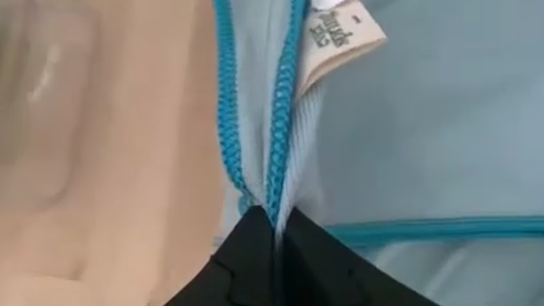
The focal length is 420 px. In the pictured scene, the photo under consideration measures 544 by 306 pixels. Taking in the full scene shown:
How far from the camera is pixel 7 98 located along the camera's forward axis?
27.0 centimetres

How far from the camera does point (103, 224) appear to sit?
0.243 meters

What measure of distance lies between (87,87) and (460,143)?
227mm

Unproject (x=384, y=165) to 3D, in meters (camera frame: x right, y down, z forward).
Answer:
(0.059, 0.007, 0.229)

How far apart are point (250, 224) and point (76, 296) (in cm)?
19.4

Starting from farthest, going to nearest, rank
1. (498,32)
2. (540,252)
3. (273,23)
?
(498,32)
(540,252)
(273,23)

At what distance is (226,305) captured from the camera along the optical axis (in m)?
0.058

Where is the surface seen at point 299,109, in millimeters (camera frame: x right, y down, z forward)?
(6, -11, 101)

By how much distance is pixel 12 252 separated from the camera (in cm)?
24.6

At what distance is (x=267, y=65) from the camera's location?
0.108 m

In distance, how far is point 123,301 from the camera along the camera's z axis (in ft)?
0.762

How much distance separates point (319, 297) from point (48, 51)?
0.279 metres

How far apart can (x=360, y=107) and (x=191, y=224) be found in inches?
4.57

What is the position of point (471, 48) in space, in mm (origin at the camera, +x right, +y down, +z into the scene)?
(109, -58, 240)

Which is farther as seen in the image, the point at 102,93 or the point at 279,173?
the point at 102,93

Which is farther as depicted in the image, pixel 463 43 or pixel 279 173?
pixel 463 43

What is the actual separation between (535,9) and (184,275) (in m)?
0.244

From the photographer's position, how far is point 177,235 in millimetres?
237

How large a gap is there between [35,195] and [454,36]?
0.881 ft

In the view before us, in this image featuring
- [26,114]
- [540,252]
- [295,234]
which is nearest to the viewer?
[295,234]

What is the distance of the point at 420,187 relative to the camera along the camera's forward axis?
223 mm

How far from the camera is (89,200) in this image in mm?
248

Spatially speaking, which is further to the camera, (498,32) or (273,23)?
(498,32)
